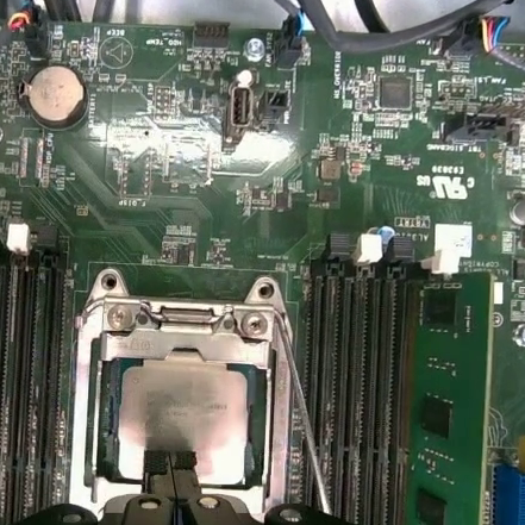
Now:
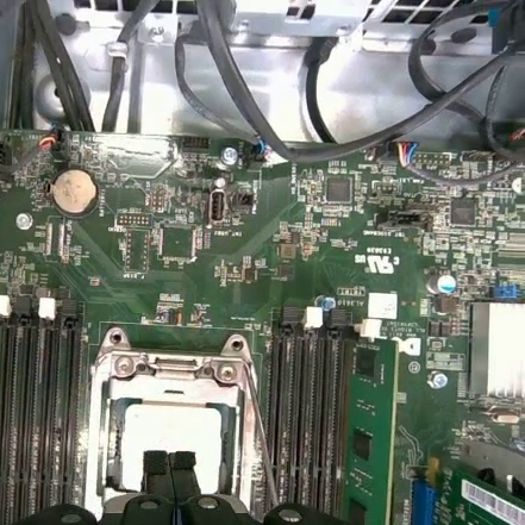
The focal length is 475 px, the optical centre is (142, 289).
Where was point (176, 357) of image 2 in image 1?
[188, 306]
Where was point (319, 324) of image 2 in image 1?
[377, 257]
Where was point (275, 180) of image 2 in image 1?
[313, 81]
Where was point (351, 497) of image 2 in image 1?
[420, 486]
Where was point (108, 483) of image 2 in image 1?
[100, 471]
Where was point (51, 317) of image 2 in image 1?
[24, 250]
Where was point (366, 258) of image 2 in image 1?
[430, 180]
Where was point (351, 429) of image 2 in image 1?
[418, 397]
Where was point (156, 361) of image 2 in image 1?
[161, 310]
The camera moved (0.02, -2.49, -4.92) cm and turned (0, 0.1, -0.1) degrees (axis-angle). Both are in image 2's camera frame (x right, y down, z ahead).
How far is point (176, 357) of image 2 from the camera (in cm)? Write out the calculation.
Same point in image 1: (188, 306)
Lens distortion: small
Without the rotation = (188, 306) rotated by (0, -0.1, 0.1) degrees = (187, 306)
Shift in y = 306 − 357 = -51 px
Pixels from centre = 306 − 289 = 17 px
Depth = (focal length × move down − pixels from centre × move ahead) ÷ shift = (475 × (-2.49) − 17 × (-4.92)) ÷ (-51) = (-1182.75 − (-83.64)) ÷ (-51) = -1099.11 ÷ (-51) = 21.6 cm
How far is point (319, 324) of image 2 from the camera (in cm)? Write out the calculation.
Same point in image 1: (377, 257)
Lens distortion: small
Without the rotation = (377, 257) rotated by (0, -0.1, 0.1) degrees = (376, 257)
Shift in y = 257 − 324 = -67 px
Pixels from centre = 257 − 289 = -32 px
Depth = (focal length × move down − pixels from centre × move ahead) ÷ shift = (475 × (-2.49) − (-32) × (-4.92)) ÷ (-67) = (-1182.75 − 157.44) ÷ (-67) = -1340.19 ÷ (-67) = 20.0 cm
